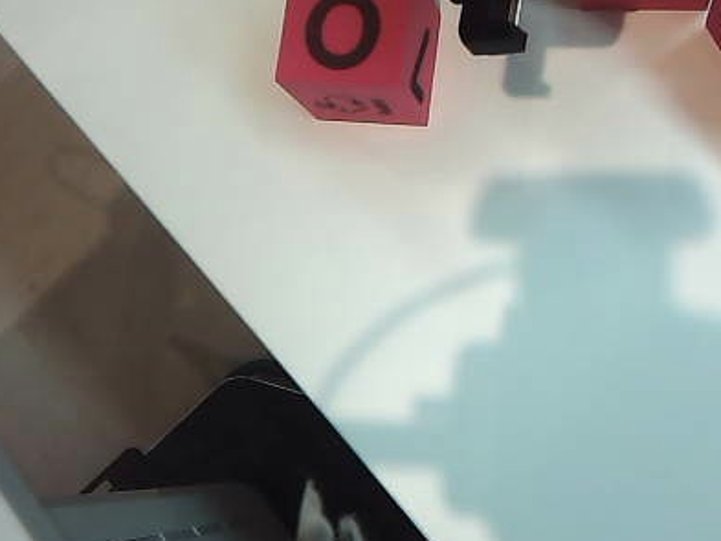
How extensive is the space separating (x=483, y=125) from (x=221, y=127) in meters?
0.12

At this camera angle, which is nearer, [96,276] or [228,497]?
[228,497]

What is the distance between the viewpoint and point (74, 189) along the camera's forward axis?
4.137ft

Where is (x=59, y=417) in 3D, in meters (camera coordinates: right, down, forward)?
(-0.422, 0.205, 1.219)

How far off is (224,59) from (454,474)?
0.688ft

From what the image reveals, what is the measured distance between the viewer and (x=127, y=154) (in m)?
0.39

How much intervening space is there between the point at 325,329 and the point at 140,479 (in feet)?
2.52

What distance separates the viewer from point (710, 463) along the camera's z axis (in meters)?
0.31

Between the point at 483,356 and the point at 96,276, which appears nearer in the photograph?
the point at 483,356

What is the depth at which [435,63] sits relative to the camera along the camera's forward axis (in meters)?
0.35

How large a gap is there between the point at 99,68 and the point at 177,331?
817 millimetres

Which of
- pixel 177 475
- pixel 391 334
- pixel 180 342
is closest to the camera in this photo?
pixel 391 334

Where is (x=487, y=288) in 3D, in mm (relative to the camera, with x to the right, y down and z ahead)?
(52, 8, 338)

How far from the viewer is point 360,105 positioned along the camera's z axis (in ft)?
1.10

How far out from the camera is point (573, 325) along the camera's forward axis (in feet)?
1.07

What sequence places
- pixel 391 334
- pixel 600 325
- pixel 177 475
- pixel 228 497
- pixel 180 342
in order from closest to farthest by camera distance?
pixel 600 325
pixel 391 334
pixel 228 497
pixel 177 475
pixel 180 342

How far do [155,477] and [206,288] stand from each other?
0.877ft

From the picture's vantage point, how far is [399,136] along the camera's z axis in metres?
0.36

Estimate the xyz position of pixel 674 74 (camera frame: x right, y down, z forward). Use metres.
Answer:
(0.126, -0.079, 0.327)

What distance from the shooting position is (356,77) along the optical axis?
0.31 m

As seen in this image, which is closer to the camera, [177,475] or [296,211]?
[296,211]

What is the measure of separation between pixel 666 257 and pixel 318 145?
0.505 feet

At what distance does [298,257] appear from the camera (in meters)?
0.36
